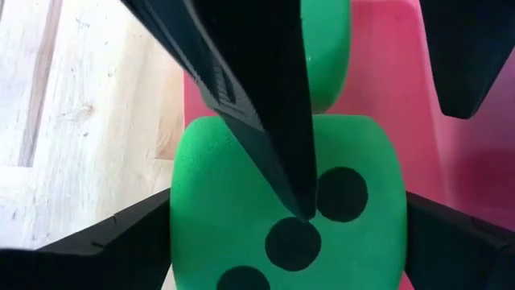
<question>Estimate the left/right move needed to align the gripper with the bright green die @ (242, 210). Use millimeters.</question>
<answer>Left: 15 mm.</answer>
